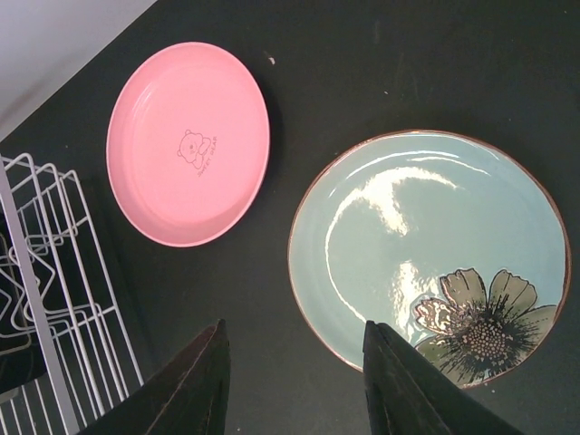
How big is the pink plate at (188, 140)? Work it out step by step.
True size ≈ 19.8 cm
Edge pixels: (188, 43), (188, 246)
Size in pixels = 246 − 43 = 203 px
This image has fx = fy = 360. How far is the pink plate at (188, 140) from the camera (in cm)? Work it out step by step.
Depth = focal length × true size / size in pixels = 360 × 19.8 / 203 = 35.1 cm
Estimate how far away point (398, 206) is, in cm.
28.5
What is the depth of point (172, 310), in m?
0.388
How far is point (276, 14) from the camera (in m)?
0.334
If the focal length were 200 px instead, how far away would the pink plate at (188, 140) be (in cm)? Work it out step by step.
Depth = focal length × true size / size in pixels = 200 × 19.8 / 203 = 19.5 cm
